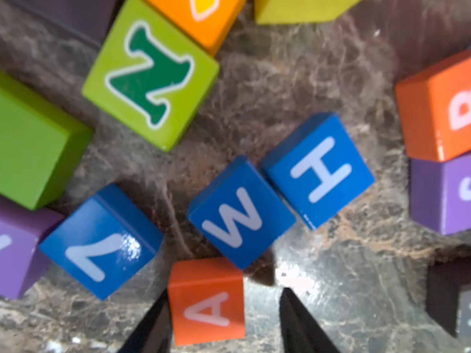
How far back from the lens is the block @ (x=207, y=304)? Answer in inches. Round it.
3 inches
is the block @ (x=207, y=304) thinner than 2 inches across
Yes
